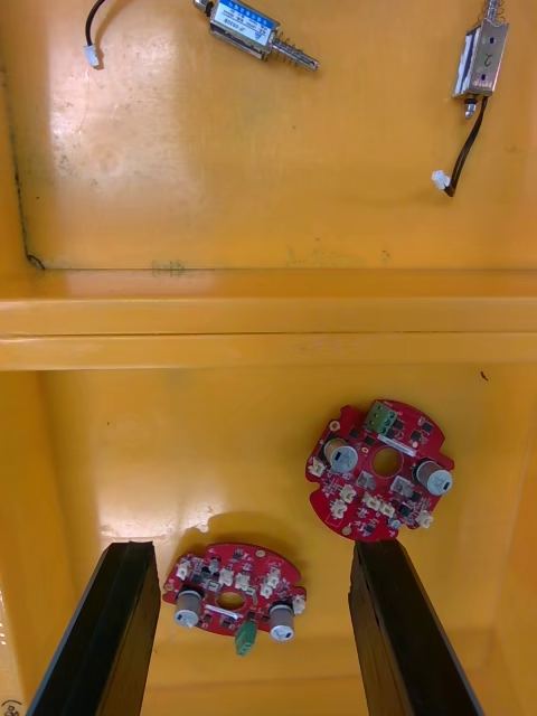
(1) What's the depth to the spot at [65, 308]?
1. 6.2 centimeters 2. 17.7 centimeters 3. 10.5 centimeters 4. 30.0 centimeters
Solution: 2.
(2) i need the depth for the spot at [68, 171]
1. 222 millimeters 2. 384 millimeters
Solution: 1.
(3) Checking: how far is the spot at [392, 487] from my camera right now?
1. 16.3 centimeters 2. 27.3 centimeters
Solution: 2.
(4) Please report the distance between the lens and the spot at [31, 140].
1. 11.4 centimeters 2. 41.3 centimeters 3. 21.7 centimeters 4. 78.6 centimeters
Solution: 3.
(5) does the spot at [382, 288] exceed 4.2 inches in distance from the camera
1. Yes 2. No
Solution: 1.
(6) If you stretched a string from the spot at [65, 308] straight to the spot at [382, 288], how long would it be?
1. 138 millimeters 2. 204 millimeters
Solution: 1.
